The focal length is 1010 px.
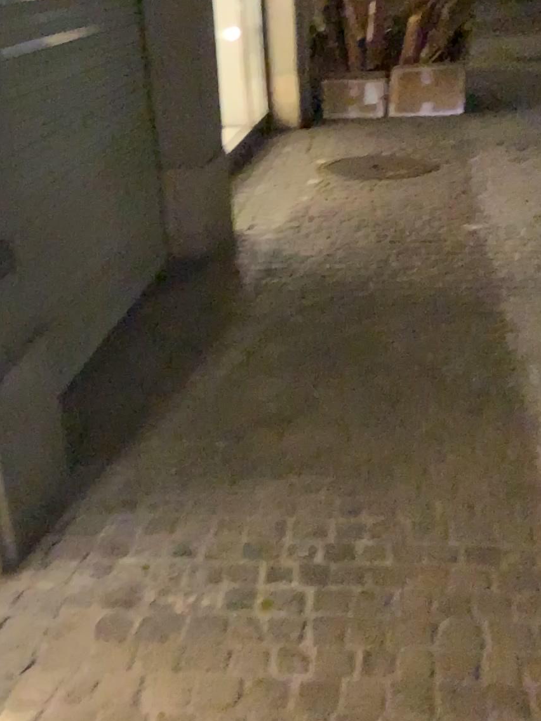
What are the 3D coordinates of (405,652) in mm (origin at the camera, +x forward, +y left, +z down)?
(2066, -280, 608)

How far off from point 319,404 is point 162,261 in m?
1.60

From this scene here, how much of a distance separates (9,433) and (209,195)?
2.46m

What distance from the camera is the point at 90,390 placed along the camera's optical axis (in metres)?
3.39

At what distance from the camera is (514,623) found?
84.2 inches

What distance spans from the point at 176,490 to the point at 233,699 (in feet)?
2.85

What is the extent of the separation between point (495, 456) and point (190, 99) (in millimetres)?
2391

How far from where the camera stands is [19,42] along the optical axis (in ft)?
10.1

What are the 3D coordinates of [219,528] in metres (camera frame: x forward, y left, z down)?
(2.55, 0.13, 0.43)

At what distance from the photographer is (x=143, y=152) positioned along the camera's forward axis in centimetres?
443

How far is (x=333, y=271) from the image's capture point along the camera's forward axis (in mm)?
4505

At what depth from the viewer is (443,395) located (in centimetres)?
326

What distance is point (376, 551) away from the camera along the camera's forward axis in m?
2.42

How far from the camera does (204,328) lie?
3920 mm

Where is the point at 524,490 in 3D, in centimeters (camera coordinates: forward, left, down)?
(268, -68, 35)

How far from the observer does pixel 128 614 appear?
223 cm

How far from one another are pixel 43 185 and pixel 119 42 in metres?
1.14
